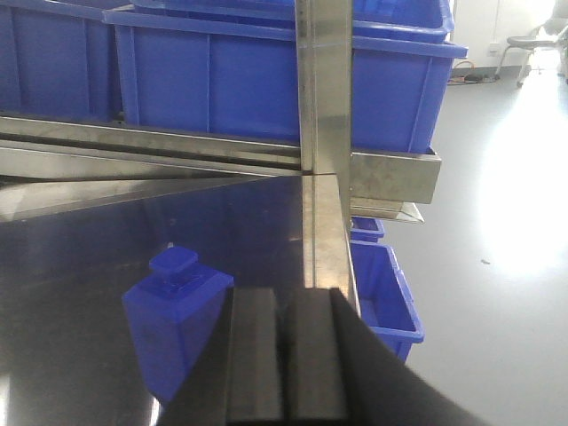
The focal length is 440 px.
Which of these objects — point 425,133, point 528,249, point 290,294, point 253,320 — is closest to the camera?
point 253,320

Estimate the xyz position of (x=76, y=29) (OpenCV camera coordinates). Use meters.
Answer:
(-0.292, -0.240, 0.625)

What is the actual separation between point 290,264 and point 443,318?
1.105 meters

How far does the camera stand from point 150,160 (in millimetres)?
584

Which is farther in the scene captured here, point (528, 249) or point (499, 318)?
point (528, 249)

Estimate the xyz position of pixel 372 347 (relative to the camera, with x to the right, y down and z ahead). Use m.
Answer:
(0.018, 0.030, 0.090)

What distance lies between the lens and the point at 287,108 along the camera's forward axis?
0.604 m

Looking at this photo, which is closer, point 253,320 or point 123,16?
point 253,320

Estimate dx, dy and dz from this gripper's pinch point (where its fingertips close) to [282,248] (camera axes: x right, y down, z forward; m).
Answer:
(-0.001, 0.016, 0.283)

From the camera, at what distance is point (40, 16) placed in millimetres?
615

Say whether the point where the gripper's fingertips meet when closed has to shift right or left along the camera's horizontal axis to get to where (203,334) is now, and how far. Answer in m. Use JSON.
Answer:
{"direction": "left", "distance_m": 0.043}

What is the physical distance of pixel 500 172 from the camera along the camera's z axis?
231.0 cm

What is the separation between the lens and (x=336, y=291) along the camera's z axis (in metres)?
0.115

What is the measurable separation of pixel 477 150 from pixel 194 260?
8.819 ft

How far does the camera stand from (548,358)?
117.1cm

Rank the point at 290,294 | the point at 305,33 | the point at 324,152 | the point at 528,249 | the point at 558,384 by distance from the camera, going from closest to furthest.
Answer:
1. the point at 290,294
2. the point at 305,33
3. the point at 324,152
4. the point at 558,384
5. the point at 528,249

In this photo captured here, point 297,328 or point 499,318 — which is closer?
point 297,328

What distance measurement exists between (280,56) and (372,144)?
6.89 inches

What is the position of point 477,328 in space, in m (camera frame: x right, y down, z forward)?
(0.563, 0.376, 1.285)

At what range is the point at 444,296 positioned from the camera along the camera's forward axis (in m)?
1.421

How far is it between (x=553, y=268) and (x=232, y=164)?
4.608 ft

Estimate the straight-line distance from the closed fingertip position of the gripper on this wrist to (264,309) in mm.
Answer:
19

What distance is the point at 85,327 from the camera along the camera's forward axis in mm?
319

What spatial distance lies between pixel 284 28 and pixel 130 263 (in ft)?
1.118

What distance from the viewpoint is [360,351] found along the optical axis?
89 mm

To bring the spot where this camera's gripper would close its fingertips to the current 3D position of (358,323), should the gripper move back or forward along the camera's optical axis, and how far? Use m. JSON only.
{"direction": "back", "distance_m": 0.022}

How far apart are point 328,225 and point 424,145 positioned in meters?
0.253
